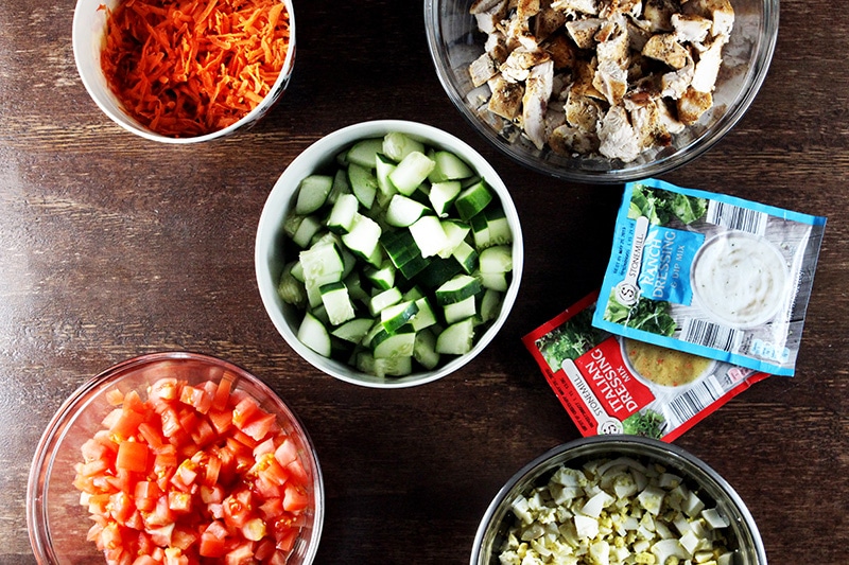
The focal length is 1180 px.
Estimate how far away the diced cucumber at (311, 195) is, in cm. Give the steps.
Edges: (319, 175), (306, 215)
True span ≈ 2.1 cm
Apparent span = sqrt((319 - 306)^2 + (215 - 175)^2) = 42 px
Depth = focal length * true span / apparent span = 1180 * 2.1 / 42 = 59.0 cm
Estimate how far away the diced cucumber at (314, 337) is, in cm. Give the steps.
Edges: (299, 327), (331, 352)
True span ≈ 2.0 cm
Apparent span = sqrt((331 - 299)^2 + (352 - 327)^2) = 41 px
Depth = focal length * true span / apparent span = 1180 * 2.0 / 41 = 57.6 cm
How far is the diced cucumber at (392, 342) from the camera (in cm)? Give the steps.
Edges: (374, 346), (414, 346)
True span ≈ 1.9 cm
Apparent span = 414 - 374 = 40 px
Depth = focal length * true span / apparent span = 1180 * 1.9 / 40 = 56.0 cm
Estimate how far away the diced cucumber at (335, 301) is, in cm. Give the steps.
Edges: (330, 283), (344, 323)
True span ≈ 2.1 cm
Apparent span = sqrt((344 - 330)^2 + (323 - 283)^2) = 42 px
Depth = focal length * true span / apparent span = 1180 * 2.1 / 42 = 59.0 cm
